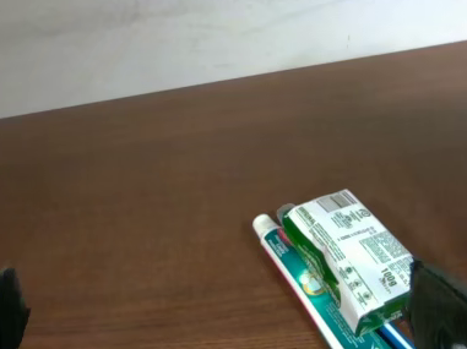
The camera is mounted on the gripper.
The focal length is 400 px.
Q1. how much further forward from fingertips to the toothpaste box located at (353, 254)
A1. 11.9 cm.

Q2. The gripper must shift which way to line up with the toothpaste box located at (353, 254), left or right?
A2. Right.

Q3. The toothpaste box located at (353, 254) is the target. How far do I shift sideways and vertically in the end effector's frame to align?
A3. Right 8.3 cm / down 9.4 cm.

